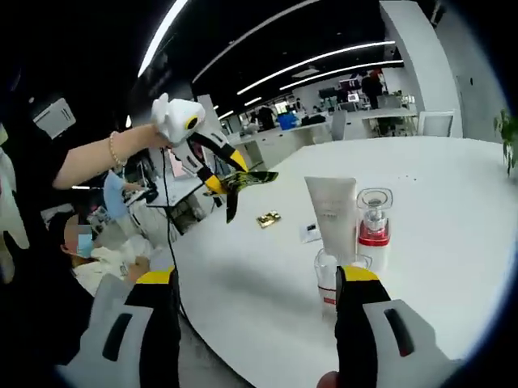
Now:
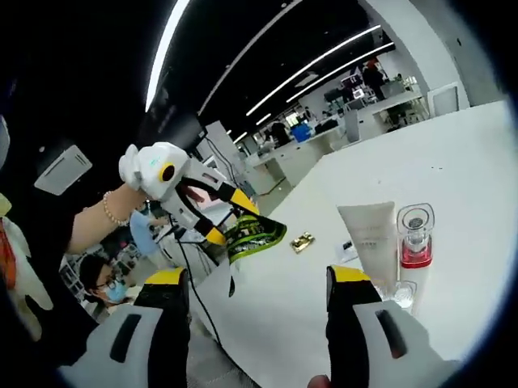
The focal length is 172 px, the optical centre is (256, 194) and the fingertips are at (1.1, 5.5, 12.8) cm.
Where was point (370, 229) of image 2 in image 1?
[332, 202]
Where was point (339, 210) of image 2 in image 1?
[306, 181]
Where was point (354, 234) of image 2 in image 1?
[317, 205]
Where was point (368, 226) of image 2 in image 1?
[331, 200]
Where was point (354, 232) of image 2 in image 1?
[318, 204]
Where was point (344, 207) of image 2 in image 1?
[310, 177]
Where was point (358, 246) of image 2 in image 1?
[319, 217]
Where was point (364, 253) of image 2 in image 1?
[325, 225]
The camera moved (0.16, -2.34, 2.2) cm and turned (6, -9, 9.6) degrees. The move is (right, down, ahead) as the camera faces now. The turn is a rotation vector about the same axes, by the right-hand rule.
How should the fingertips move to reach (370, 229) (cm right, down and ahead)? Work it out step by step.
Match in image 1: (332, 202)
Lens distortion: too large to triangulate
Depth by eye ≈ 13.3 cm
Right of the camera ≈ 10.7 cm
Down from the camera ≈ 3.2 cm
Offset = (right, down, depth) − fingertips = (10.7, 3.2, 13.3) − (1.1, 5.5, 12.8) = (9.6, -2.3, 0.5) cm
Between the fingers? no
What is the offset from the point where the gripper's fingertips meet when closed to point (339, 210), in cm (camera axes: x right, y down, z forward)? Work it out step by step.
Match in image 1: (306, 181)
Lens distortion: too large to triangulate
Depth by eye ≈ 15.6 cm
Right of the camera ≈ 8.3 cm
Down from the camera ≈ 1.6 cm
Offset = (right, down, depth) − fingertips = (8.3, 1.6, 15.6) − (1.1, 5.5, 12.8) = (7.2, -3.9, 2.8) cm
Between the fingers? no
